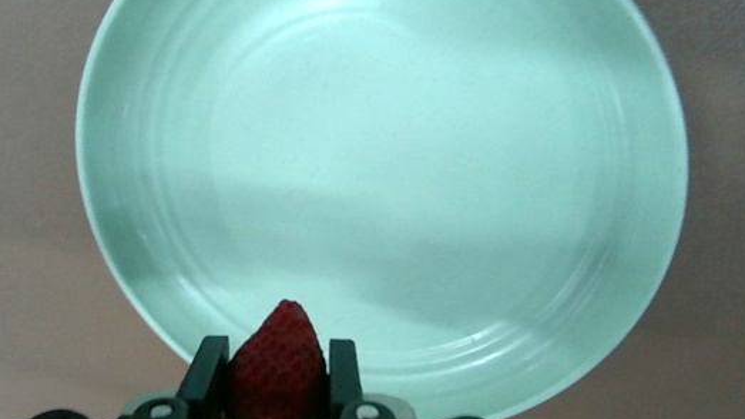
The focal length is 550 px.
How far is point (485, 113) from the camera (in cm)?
17.9
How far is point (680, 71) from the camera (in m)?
0.167
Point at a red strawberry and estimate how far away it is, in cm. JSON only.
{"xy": [277, 385], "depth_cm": 13.7}
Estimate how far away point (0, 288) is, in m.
0.275
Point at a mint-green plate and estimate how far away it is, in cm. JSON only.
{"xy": [375, 103], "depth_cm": 18.7}
